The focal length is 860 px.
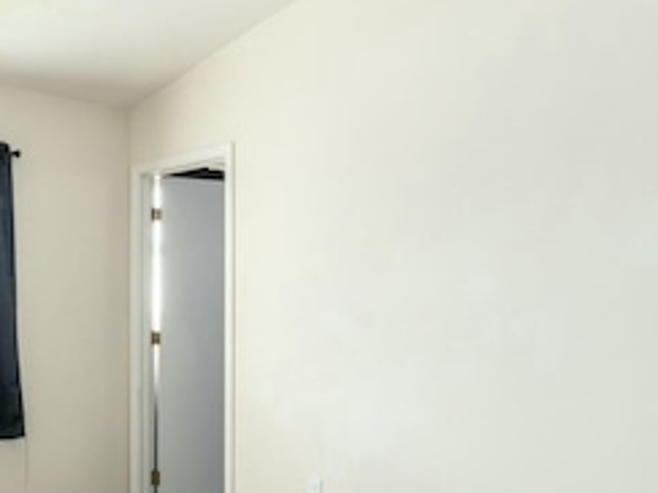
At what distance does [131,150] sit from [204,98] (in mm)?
661

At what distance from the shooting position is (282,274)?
4271 millimetres

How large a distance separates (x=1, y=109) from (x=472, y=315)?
104 inches

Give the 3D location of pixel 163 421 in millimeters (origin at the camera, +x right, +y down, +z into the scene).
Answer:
(-986, 1045, 4995)

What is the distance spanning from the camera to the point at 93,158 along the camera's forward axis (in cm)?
486

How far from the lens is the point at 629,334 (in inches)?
128

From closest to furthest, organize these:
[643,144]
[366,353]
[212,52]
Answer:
[643,144]
[366,353]
[212,52]

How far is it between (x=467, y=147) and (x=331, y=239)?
75 centimetres

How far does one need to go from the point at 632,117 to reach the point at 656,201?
0.30 metres

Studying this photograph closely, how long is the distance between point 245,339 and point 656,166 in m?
2.04

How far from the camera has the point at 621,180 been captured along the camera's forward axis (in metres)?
3.32

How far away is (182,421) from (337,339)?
1531mm

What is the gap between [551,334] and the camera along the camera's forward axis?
343 centimetres

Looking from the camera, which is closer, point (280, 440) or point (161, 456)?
point (280, 440)

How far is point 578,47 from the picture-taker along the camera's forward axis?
344 centimetres

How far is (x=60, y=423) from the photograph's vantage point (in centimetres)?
457

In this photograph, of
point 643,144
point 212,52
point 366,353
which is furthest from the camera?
point 212,52

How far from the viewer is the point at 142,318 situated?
16.2 feet

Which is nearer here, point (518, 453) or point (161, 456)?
point (518, 453)

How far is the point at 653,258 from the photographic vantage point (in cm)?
323

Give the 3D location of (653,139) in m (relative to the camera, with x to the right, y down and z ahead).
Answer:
(1.04, -0.34, 3.26)

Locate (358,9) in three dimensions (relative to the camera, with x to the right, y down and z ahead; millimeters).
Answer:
(96, -1047, 4052)

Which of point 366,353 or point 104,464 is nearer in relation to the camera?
point 366,353
